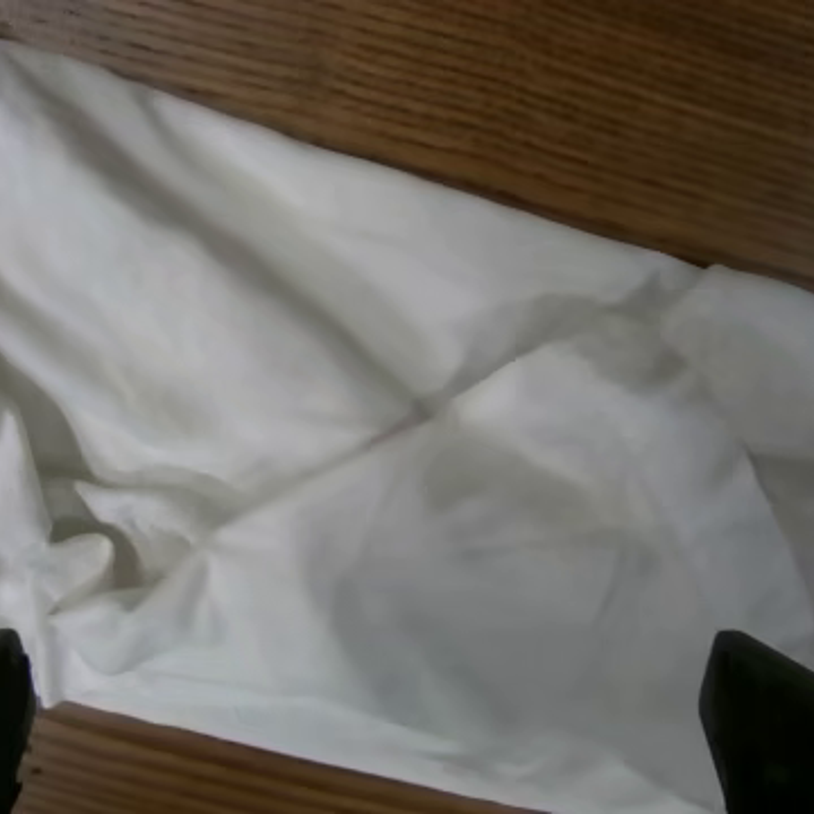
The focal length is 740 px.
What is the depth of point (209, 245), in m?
0.178
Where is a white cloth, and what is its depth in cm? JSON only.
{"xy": [362, 455], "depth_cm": 18.9}
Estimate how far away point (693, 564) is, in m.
0.190
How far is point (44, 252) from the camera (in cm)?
17.7
